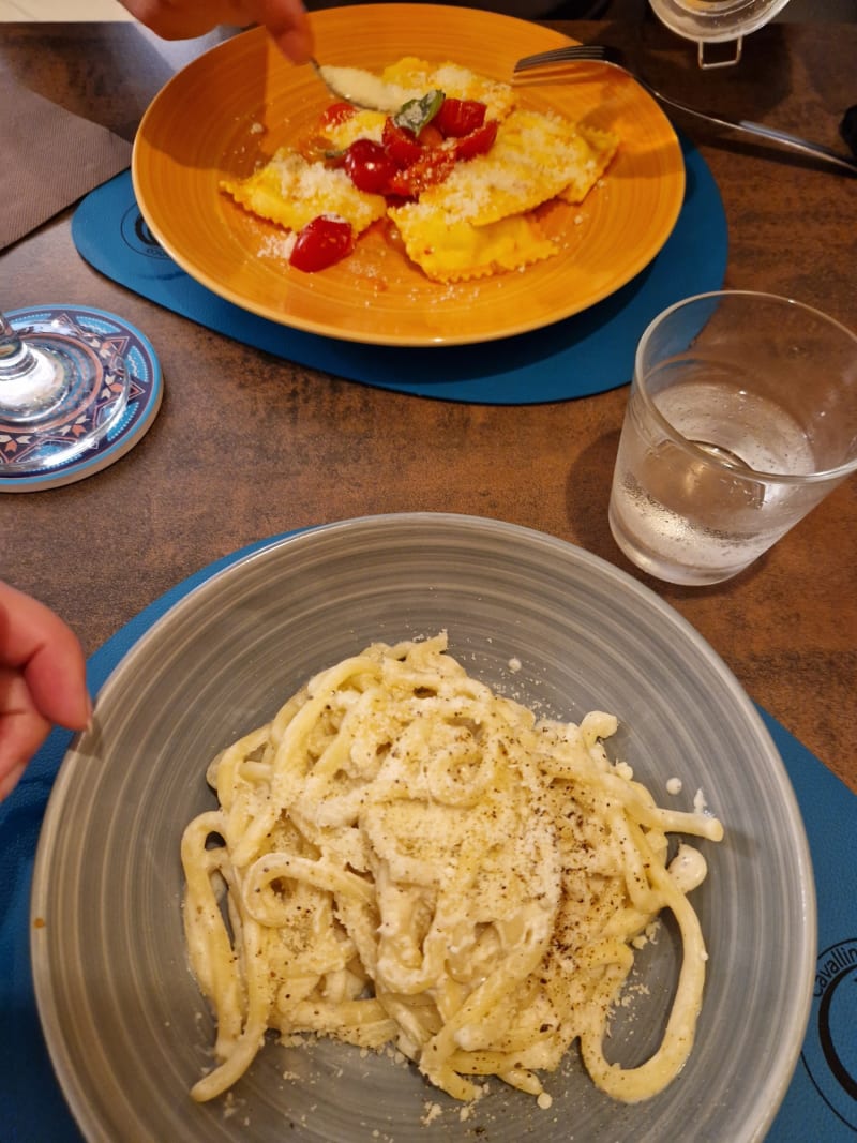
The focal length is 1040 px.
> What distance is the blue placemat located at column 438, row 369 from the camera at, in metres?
0.546 metres.
